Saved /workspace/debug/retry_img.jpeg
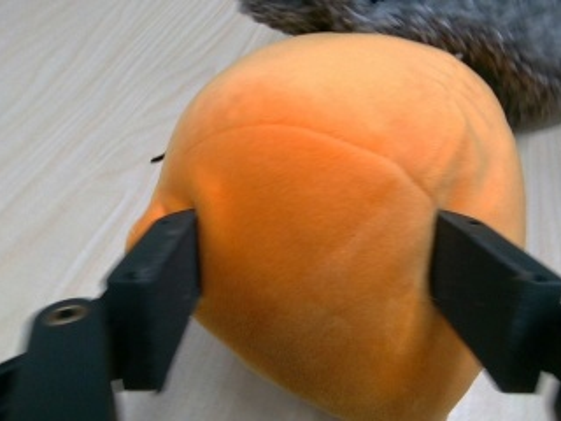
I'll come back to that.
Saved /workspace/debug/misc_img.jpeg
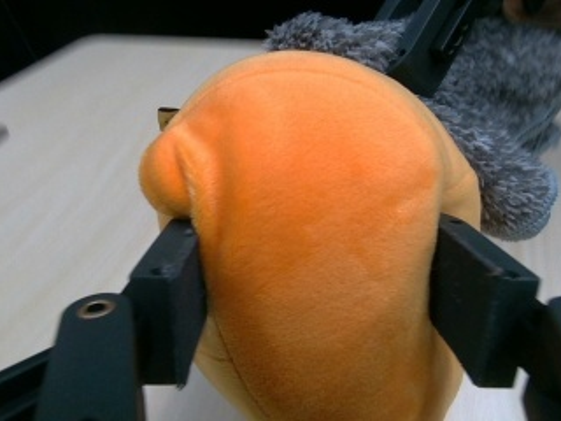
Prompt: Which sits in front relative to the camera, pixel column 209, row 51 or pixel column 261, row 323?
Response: Pixel column 261, row 323.

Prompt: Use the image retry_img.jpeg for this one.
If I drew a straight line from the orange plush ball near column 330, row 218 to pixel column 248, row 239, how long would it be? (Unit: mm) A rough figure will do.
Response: 19 millimeters.

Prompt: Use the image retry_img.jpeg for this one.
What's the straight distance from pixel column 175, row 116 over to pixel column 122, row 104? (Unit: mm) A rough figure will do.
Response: 43 millimeters.

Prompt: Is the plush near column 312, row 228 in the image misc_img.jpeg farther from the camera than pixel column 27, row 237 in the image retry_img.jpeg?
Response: No.

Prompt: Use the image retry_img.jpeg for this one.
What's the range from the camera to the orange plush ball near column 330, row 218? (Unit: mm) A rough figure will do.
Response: 82 millimeters.

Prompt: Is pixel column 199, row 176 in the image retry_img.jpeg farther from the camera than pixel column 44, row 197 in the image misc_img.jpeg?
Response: No.

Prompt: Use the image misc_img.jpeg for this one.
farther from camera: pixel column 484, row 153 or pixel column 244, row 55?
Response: Pixel column 244, row 55.

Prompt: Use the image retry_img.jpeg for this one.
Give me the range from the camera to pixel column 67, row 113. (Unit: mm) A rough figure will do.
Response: 258 millimeters.

